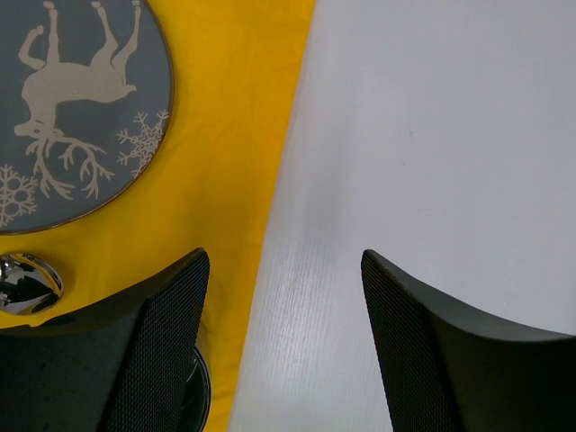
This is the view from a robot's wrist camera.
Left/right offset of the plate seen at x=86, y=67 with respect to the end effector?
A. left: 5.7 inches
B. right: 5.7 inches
A
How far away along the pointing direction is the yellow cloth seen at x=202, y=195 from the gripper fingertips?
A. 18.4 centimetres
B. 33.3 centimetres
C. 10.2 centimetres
C
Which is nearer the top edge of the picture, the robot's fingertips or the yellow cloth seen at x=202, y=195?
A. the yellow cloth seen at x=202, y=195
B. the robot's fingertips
A
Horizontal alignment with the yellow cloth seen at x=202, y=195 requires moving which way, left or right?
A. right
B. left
B
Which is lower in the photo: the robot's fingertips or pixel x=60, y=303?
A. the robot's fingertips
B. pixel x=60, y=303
B
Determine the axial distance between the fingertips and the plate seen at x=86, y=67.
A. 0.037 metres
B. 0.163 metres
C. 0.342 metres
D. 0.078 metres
B
